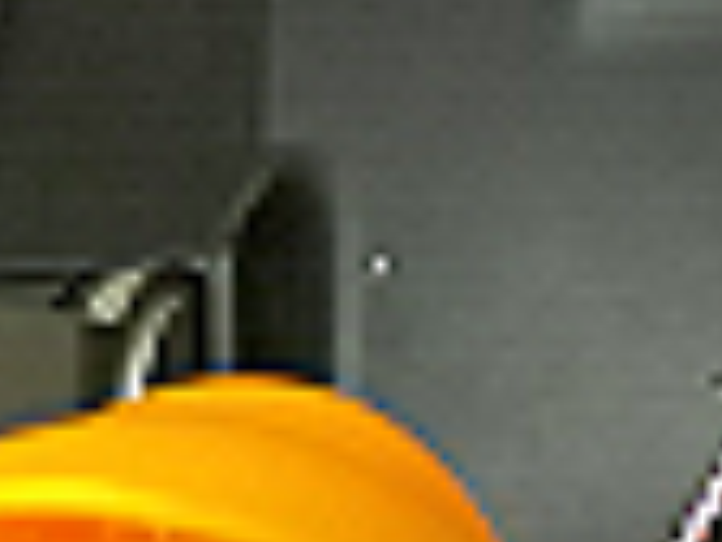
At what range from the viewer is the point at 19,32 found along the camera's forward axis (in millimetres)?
609

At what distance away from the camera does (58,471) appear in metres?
0.109

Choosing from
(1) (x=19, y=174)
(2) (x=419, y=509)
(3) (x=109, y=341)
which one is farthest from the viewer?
(1) (x=19, y=174)

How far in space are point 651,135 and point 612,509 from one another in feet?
0.459

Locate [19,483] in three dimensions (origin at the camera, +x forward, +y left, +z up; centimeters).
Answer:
(10.6, 3.1, -1.9)

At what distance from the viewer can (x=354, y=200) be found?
47.2 cm

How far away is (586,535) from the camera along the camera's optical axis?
415 millimetres

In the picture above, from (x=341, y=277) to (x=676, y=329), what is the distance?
129 mm

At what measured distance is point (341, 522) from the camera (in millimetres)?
115

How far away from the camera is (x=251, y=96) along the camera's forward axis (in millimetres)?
536

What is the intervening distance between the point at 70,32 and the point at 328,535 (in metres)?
0.528

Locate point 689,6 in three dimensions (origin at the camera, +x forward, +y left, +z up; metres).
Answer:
(0.450, -0.127, 0.103)

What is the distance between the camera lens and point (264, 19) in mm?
548

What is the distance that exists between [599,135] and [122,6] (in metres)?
0.269

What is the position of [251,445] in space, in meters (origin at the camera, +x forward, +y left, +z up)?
(0.125, 0.012, -0.019)

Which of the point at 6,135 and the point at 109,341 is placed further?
the point at 6,135

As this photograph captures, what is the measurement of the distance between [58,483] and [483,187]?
36.5 centimetres

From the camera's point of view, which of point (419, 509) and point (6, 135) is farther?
point (6, 135)

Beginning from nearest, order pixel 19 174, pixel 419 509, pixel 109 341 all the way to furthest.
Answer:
pixel 419 509
pixel 109 341
pixel 19 174

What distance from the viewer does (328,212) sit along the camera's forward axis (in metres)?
0.473

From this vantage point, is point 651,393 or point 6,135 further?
point 6,135

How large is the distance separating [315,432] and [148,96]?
445 millimetres

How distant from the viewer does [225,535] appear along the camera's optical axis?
0.339 ft
